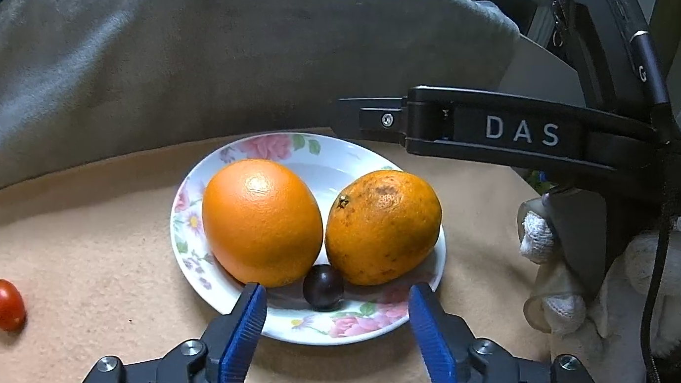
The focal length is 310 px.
In physical terms, which is narrower: the smooth bright orange at (x=262, y=217) or the small dark purple fruit at (x=323, y=286)?
=> The small dark purple fruit.
In camera terms, the target is the small dark purple fruit at (x=323, y=286): what left/right, up/down and forward/back move should the smooth bright orange at (x=262, y=217) make to get there?
=> Right 2.8 centimetres, then down 3.7 centimetres, then forward 1.8 centimetres.
